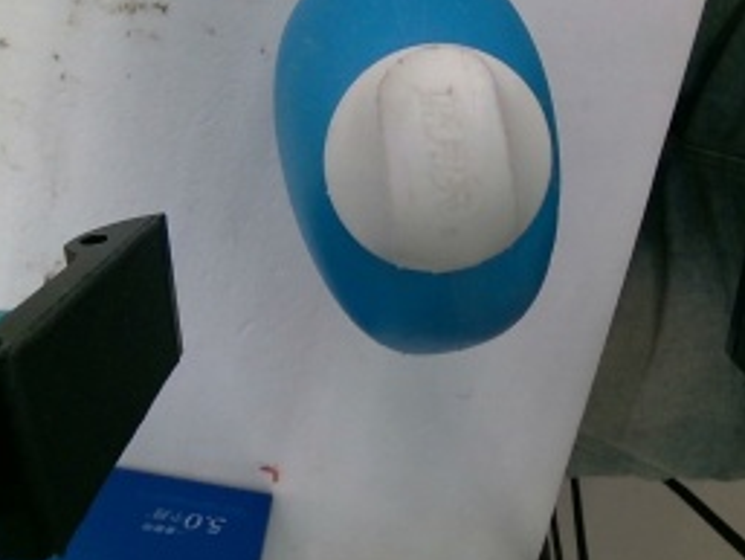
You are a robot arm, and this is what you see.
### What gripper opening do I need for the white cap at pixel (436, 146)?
31mm

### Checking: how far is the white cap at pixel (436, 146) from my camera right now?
80mm

